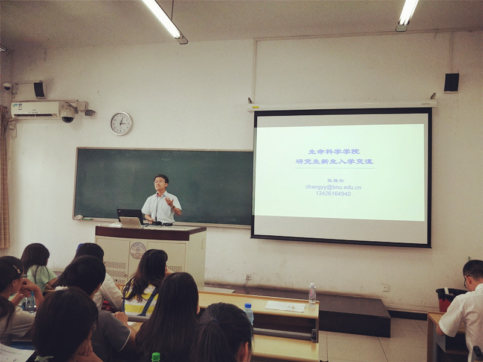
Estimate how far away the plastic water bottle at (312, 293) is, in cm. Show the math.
Edges: (312, 282), (312, 307)
Physical span ≈ 21.8 cm
Span in the image = 307 - 282 = 25 px
Focal length ≈ 350 px
Distance from the camera = focal length × physical span / span in the image = 350 × 21.8 / 25 = 305.2 cm
